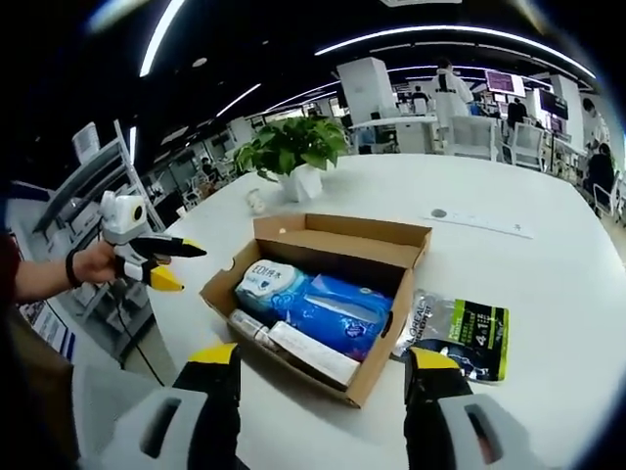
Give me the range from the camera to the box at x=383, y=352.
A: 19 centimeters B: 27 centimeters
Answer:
A
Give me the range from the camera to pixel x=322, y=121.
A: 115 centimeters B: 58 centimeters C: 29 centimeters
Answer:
B
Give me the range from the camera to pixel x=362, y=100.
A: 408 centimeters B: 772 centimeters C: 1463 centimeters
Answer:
A
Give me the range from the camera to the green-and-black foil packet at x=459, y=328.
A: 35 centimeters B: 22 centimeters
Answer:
B
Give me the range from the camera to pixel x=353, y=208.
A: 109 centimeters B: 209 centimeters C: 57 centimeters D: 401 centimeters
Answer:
C
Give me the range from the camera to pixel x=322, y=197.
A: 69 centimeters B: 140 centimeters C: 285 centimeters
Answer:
A
